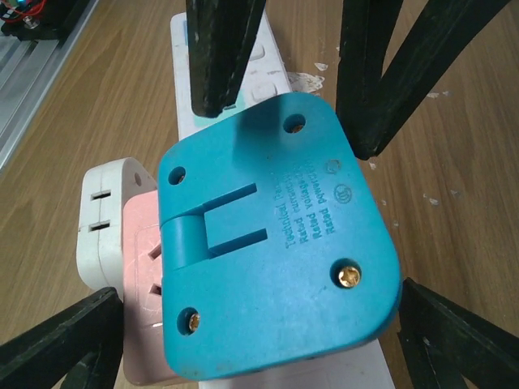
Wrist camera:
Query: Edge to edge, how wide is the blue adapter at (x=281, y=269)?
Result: 5.1cm
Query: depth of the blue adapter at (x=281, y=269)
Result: 6.5cm.
